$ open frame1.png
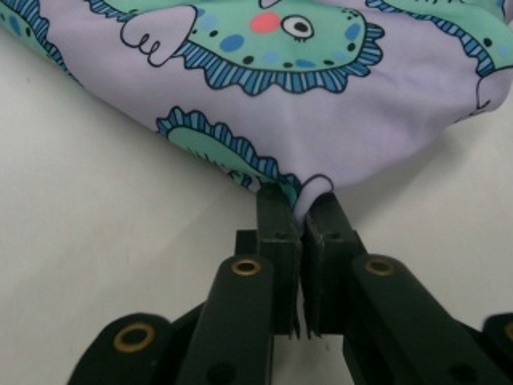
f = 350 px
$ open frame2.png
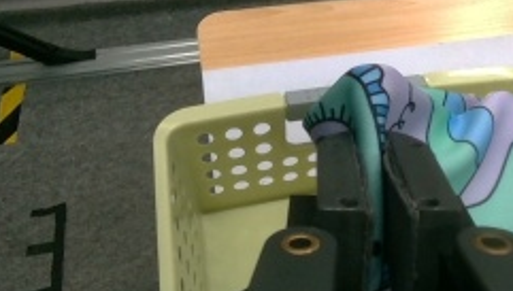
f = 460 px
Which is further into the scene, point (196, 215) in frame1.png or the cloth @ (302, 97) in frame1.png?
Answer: Probably point (196, 215) in frame1.png.
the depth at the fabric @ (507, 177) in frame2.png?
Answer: That's 12.2 centimetres.
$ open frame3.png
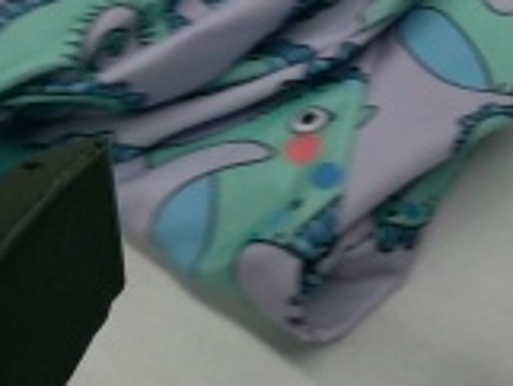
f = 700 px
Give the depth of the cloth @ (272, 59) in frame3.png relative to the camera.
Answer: The depth is 16.4 centimetres.
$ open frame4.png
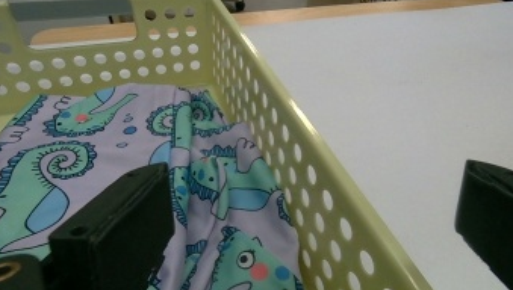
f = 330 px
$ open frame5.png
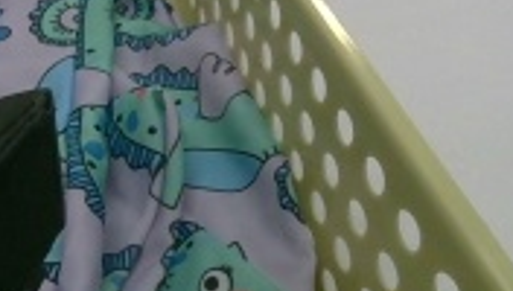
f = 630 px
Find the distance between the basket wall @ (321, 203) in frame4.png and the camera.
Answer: 14.0 centimetres, roughly.
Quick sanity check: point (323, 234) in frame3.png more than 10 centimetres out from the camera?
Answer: yes
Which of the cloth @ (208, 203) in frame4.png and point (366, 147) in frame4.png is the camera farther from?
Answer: The farther one is point (366, 147) in frame4.png.
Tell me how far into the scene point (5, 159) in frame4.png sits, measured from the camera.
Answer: Approximately 19.8 centimetres.
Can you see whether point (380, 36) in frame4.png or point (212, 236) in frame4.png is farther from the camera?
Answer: Point (380, 36) in frame4.png is farther.
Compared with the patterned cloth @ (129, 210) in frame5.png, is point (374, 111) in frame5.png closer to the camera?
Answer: yes
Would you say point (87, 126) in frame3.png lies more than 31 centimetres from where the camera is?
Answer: no
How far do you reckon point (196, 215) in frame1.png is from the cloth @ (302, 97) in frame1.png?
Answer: My estimate is 5.2 centimetres.
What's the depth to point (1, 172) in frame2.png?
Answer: Roughly 107.9 centimetres.
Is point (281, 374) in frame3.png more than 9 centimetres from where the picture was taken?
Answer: yes
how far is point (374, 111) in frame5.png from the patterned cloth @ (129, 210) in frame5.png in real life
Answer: ~8.2 centimetres
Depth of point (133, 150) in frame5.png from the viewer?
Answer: Around 19.0 centimetres.
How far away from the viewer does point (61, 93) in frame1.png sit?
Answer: That's 13.4 centimetres.
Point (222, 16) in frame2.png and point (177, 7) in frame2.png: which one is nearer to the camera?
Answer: Point (222, 16) in frame2.png, I think.
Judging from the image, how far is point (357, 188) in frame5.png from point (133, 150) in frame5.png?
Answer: That's roughly 7.3 centimetres.
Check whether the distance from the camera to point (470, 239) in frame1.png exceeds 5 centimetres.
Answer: yes
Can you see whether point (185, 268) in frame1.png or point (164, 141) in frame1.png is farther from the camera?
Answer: That's point (164, 141) in frame1.png.
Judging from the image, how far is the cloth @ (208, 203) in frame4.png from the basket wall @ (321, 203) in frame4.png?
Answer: roughly 7.0 centimetres
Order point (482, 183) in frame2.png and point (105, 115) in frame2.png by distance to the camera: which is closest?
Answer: Point (482, 183) in frame2.png, by the look of it.
